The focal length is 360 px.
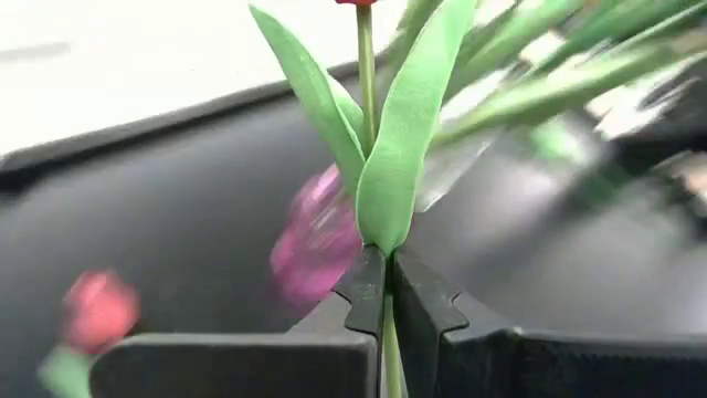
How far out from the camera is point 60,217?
278 mm

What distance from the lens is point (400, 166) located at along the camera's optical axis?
0.104m

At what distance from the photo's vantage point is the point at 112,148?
0.323 m

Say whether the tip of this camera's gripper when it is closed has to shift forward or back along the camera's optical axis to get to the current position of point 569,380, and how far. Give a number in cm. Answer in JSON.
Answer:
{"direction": "back", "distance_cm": 7.4}

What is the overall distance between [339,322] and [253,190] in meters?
0.297

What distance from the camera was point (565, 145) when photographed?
54.5cm

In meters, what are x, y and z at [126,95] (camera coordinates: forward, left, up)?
(0.357, 0.231, 0.107)

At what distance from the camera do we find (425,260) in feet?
1.171

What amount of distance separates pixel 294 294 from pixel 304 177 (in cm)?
12.5

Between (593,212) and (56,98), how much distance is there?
62.8 cm

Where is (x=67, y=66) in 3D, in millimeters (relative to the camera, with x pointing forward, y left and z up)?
(358, 291, 137)

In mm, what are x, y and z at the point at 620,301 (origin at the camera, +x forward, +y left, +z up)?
(405, -303, -113)

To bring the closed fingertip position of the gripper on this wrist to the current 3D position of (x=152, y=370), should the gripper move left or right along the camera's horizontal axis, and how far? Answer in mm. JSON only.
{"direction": "left", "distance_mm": 30}

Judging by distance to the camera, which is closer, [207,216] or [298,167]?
[207,216]

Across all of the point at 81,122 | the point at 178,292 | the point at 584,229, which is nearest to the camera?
the point at 178,292

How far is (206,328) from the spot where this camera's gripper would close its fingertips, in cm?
21.3

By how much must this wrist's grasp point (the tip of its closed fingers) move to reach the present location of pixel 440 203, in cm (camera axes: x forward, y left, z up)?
(29.4, -8.5, 1.7)

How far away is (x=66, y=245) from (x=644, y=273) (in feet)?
1.992

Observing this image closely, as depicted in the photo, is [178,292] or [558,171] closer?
[178,292]

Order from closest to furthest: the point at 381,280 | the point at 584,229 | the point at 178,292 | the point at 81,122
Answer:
the point at 381,280 < the point at 178,292 < the point at 81,122 < the point at 584,229

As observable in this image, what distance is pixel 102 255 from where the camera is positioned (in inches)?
10.69

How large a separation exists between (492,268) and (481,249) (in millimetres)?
23

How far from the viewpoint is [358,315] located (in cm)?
6.4

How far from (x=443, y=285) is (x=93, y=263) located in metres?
0.290

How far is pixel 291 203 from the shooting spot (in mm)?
345

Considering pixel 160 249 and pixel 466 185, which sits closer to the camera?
pixel 160 249

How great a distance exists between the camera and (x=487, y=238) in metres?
0.397
